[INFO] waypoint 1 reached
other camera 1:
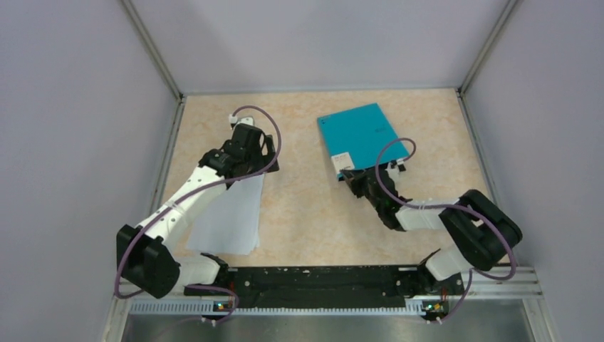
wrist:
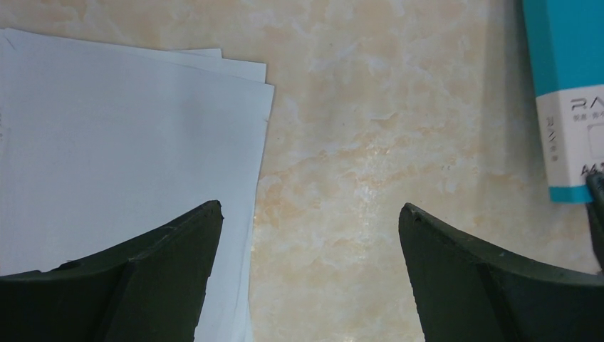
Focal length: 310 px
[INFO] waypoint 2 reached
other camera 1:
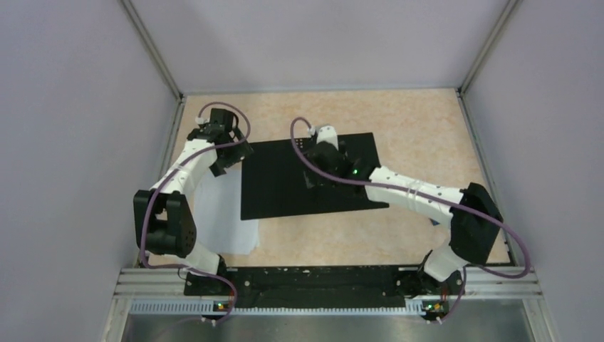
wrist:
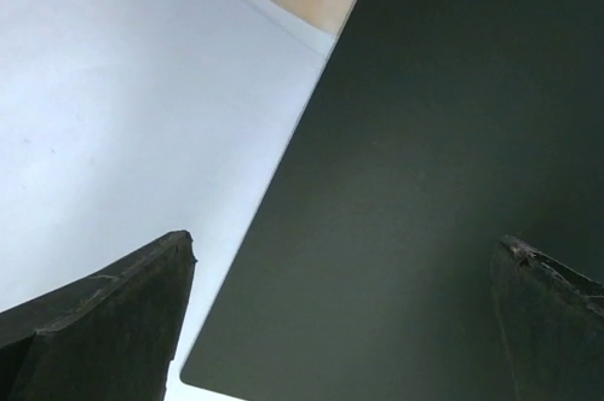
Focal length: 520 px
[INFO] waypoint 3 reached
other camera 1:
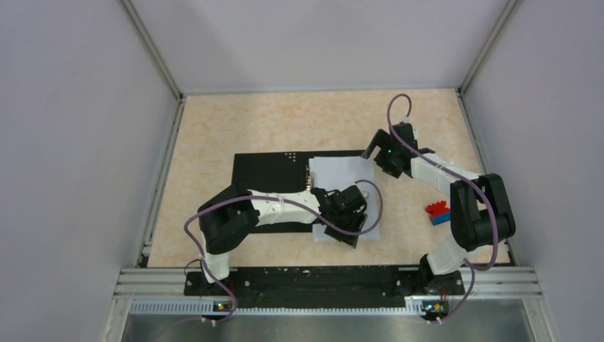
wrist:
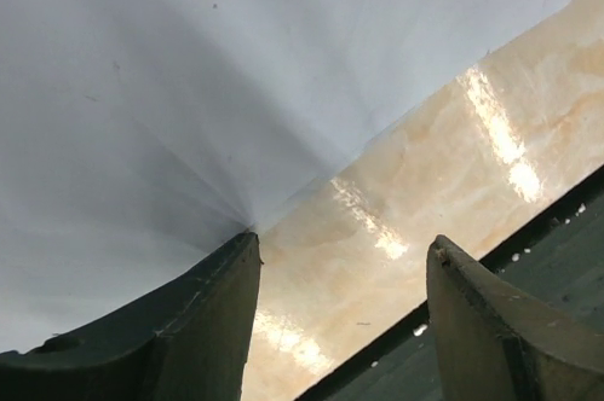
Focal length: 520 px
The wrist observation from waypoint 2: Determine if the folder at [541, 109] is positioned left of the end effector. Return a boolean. false
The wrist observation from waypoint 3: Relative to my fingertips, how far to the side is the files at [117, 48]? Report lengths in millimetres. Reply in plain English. I need to move sideways to line up with the files at [117, 48], and the move is 46 millimeters to the left.
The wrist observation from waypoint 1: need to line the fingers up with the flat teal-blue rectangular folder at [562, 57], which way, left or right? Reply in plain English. The flat teal-blue rectangular folder at [562, 57] is positioned to the gripper's right.
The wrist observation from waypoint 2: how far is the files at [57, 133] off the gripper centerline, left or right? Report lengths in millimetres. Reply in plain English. Relative to the jaws, the side-to-side position of the files at [57, 133] is 121 millimeters to the left.
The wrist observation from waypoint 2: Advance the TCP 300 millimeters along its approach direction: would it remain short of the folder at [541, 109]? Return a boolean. false
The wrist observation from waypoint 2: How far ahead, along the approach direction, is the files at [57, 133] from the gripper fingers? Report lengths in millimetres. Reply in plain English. Projected onto the approach axis, the distance from the fingertips to the files at [57, 133] comes to 79 millimeters.
